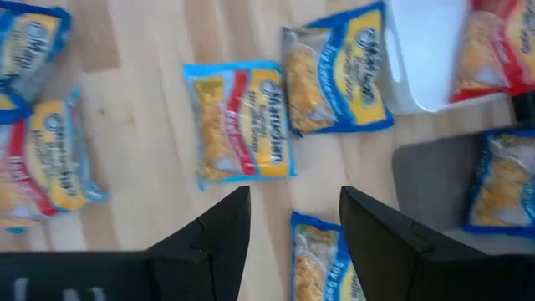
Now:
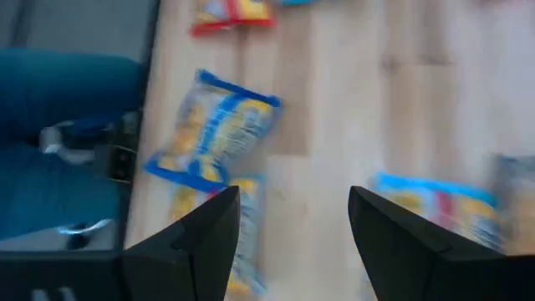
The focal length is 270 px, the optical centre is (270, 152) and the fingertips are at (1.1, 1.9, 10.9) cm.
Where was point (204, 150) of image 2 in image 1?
out of view
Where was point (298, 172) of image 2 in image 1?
[111, 85]
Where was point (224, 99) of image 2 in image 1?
out of view
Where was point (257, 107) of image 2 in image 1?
[39, 22]
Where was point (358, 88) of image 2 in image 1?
out of view
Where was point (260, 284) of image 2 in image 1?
[99, 195]
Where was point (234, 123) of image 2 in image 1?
[16, 43]
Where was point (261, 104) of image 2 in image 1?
[44, 17]
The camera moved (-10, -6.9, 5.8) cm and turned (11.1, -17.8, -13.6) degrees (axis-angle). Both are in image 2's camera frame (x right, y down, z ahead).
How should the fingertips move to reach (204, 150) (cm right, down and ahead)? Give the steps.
Match in image 1: out of view, so can't triangulate
Depth by eye ≈ 31.1 cm
Right of the camera = (x − centre x) × depth / focal length = (204 − 270) × 31.1 / 270 = -7.6 cm
Down from the camera = (y − centre y) × depth / focal length = (150 − 152) × 31.1 / 270 = -0.2 cm
Offset = (right, down, depth) − fingertips = (-7.6, -0.2, 31.1) − (1.1, 1.9, 10.9) = (-8.7, -2.1, 20.2) cm
Between the fingers? no
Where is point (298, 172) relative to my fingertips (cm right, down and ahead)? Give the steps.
Match in image 1: (111, 85)
Lens distortion: small
Corrected for the turn = (111, 85) rotated by (-11.1, 17.8, 13.6) degrees = (223, 122)
Shift in x = 223 − 298 = -75 px
Pixels from centre = 223 − 270 = -47 px
Depth = (focal length × move right − pixels from centre × move ahead) / shift = (270 × (-10) − (-47) × 5.8) / (-75) = (-2700 − (-272.6)) / (-75) = -2427.4 / (-75) = 32.4 cm
Right of the camera ≈ 3.2 cm
Down from the camera ≈ 2.4 cm
Offset = (right, down, depth) − fingertips = (3.2, 2.4, 32.4) − (1.1, 1.9, 10.9) = (2.1, 0.5, 21.5) cm
Between the fingers? no
